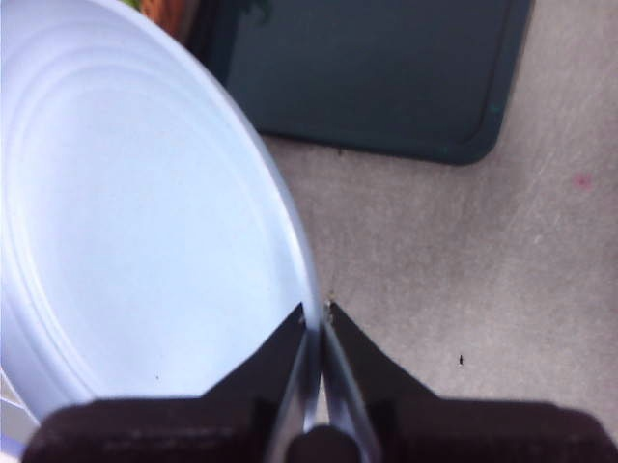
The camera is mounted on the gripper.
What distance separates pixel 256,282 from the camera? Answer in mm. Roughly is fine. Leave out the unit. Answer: 155
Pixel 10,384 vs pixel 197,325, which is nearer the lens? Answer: pixel 197,325
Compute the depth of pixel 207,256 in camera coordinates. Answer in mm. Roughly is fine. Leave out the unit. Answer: 165
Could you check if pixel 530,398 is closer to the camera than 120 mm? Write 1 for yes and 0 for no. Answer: 0
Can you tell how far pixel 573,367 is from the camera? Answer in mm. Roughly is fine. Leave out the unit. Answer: 256
